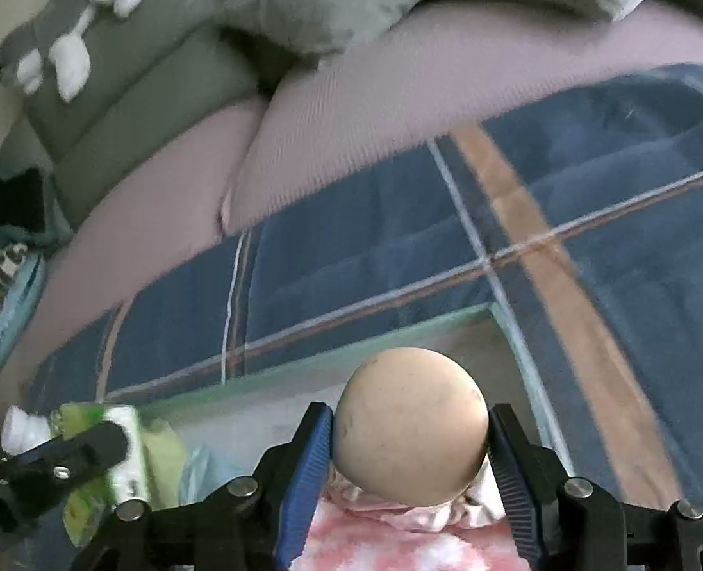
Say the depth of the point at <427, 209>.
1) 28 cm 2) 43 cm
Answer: 1)
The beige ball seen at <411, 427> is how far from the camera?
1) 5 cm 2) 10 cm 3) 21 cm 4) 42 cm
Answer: 2)
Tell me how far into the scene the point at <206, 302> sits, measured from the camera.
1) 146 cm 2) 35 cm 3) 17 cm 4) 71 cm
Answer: 2)
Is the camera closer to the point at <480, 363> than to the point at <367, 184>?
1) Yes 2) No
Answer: 1)
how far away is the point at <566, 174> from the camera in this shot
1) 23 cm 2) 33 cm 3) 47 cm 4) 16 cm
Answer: 1)
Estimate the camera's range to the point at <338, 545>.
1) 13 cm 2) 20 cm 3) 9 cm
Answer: 1)
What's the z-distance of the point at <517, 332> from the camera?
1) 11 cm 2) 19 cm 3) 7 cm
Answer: 2)
